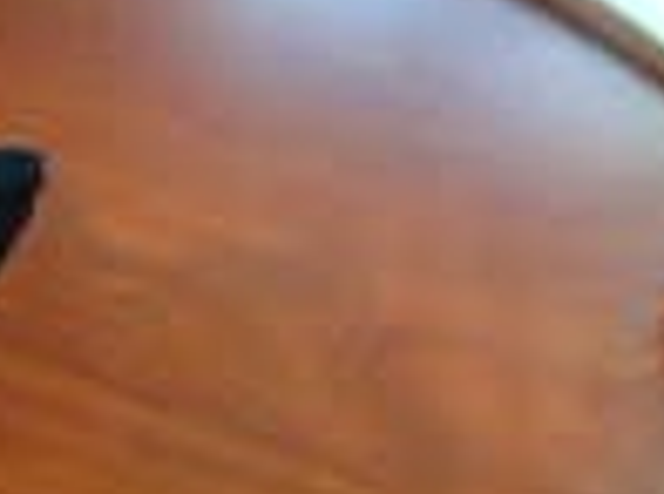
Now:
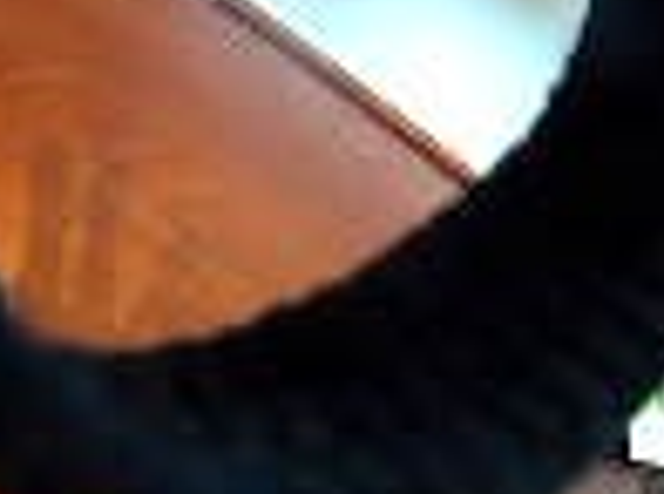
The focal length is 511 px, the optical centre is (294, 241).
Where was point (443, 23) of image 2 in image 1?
out of view
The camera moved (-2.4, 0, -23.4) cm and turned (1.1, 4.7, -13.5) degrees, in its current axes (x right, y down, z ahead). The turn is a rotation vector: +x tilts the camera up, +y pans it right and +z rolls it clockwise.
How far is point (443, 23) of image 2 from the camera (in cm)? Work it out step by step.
Match in image 1: out of view, so can't triangulate
Depth ≈ 44.0 cm
